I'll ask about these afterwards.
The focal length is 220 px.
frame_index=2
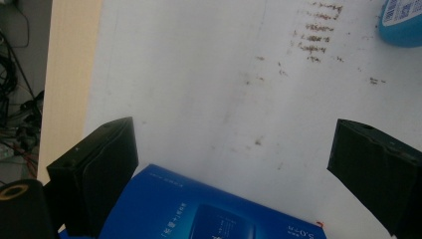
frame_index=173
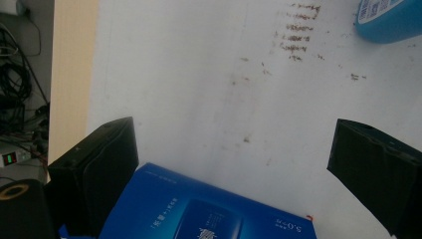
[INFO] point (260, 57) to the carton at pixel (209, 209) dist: 19.1 centimeters.
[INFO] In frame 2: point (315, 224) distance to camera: 27.9 centimeters.
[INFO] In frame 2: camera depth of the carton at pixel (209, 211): 24.1 centimeters.
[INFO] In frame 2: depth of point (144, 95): 29.1 centimeters.
